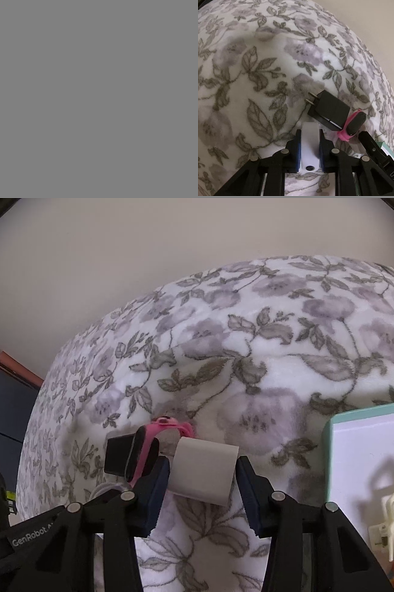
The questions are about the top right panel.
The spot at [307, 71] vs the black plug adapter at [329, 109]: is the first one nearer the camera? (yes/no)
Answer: No
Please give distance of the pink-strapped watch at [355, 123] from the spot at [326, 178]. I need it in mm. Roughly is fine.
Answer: 110 mm
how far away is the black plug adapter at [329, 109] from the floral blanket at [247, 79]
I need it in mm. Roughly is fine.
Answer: 121 mm
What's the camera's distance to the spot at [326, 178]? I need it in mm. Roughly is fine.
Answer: 126 mm
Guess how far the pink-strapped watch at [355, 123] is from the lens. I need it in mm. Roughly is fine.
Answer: 117 mm
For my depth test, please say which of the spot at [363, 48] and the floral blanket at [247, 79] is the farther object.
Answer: The spot at [363, 48]
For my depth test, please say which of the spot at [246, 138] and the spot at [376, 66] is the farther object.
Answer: The spot at [376, 66]
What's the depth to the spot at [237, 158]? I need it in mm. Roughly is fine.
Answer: 98 mm
